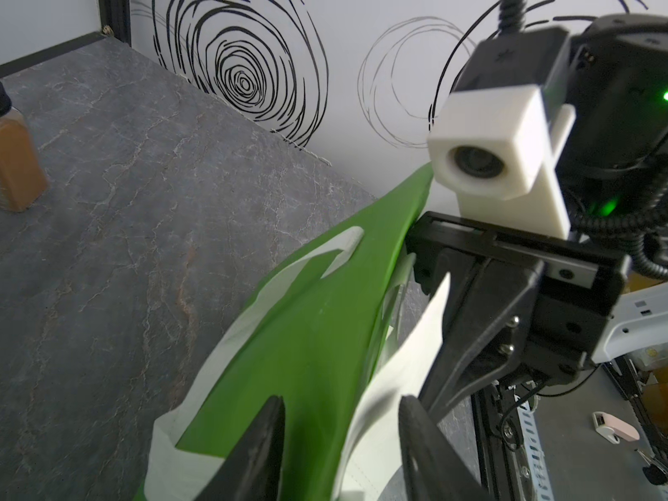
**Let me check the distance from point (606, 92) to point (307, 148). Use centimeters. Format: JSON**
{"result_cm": 51.0}

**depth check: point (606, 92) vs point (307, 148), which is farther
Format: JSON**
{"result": "point (307, 148)"}

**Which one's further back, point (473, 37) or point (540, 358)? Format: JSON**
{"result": "point (473, 37)"}

